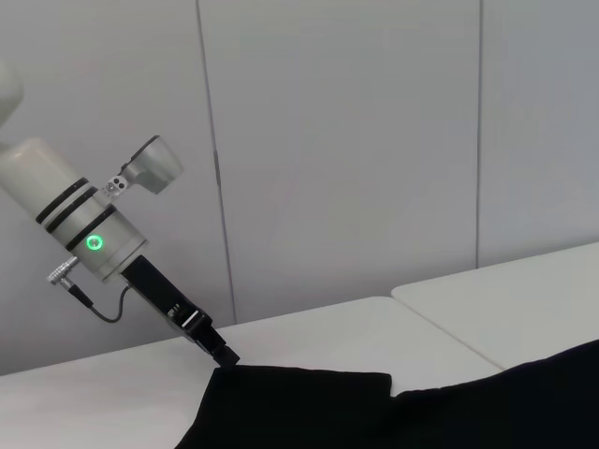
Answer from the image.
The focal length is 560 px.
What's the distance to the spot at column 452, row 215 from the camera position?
Around 85.7 cm.
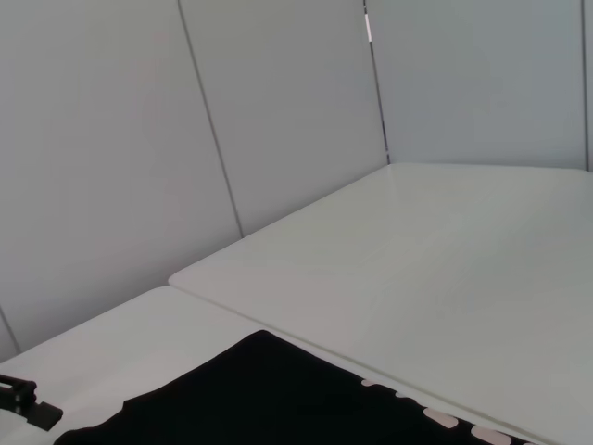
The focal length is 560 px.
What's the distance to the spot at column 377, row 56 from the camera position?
Around 109.3 cm.
